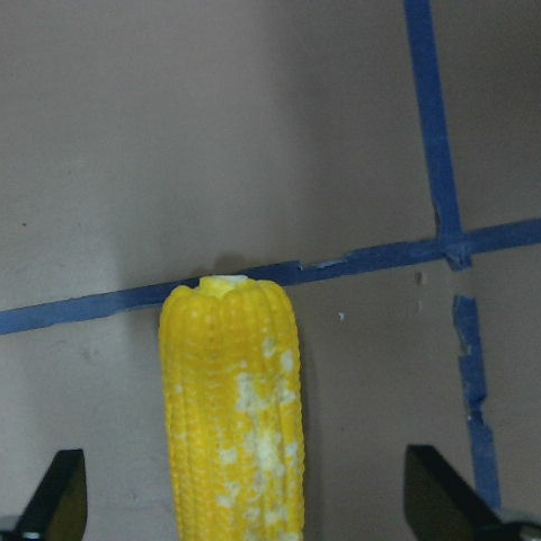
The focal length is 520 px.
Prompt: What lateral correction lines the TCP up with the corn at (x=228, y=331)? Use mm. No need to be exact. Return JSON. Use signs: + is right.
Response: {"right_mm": -3}

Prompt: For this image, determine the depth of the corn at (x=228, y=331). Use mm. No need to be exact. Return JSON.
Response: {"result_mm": 176}

